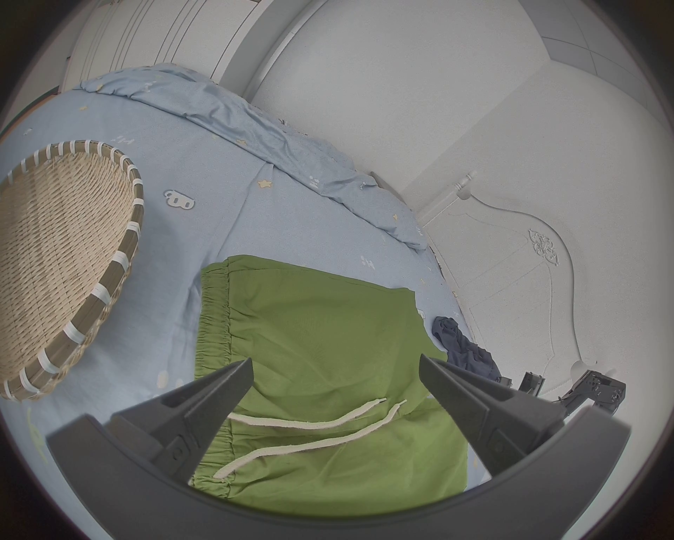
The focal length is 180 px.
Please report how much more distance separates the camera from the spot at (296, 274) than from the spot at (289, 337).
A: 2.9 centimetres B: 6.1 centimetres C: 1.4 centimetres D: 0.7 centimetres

B

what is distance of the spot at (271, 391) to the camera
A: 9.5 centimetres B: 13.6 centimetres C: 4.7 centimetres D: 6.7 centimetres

B

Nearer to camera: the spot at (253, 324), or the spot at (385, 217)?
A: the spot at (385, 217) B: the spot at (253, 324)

B

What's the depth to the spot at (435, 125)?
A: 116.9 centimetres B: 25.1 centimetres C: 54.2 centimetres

A

